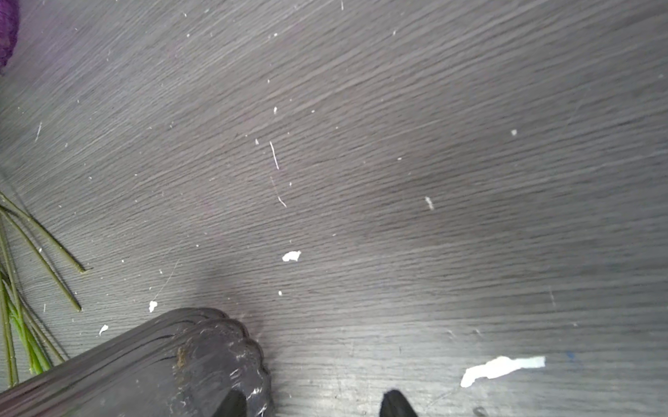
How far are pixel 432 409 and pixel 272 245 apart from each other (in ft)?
0.38

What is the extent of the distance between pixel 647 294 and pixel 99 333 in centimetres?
37.5

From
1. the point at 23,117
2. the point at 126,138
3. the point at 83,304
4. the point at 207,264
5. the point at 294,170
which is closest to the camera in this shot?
the point at 294,170

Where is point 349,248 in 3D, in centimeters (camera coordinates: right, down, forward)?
(0.8, 2.0, 17.3)

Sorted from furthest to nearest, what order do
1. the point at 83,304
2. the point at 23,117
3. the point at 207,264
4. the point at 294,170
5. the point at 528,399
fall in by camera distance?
the point at 23,117
the point at 83,304
the point at 207,264
the point at 294,170
the point at 528,399

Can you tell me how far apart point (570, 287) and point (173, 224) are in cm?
23.8

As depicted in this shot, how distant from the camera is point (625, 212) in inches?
4.78

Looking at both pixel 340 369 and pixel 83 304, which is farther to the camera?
pixel 83 304

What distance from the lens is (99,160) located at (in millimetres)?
290

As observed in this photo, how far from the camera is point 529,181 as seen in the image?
13.5 centimetres

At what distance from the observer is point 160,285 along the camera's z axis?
0.25 m

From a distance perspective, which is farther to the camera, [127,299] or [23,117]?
[23,117]

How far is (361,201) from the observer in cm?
17.0

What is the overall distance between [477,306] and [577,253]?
4.2 cm

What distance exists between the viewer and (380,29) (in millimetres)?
165

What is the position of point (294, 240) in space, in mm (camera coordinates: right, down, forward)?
(-24, 18, 190)

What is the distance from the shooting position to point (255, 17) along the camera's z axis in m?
0.20

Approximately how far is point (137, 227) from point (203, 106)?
0.367 ft

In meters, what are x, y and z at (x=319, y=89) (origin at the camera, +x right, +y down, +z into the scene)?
(-0.008, -0.060, 0.182)

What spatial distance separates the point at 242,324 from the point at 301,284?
0.05 m

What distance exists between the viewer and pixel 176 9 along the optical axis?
0.24 m

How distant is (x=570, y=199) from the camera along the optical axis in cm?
12.9

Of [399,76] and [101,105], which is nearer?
[399,76]
